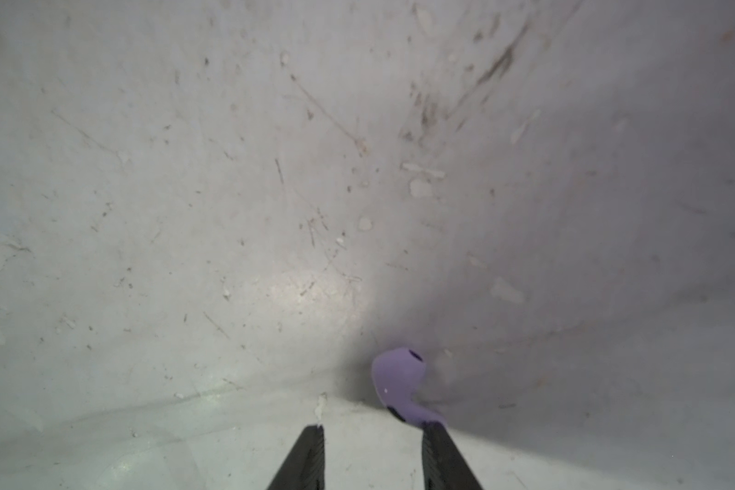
Q: Estimate the gripper-frame move that brings the fingertips to the lilac earbud at (398, 366). Answer in cm.
A: Right 1.0cm; up 1.5cm; forward 1.3cm.
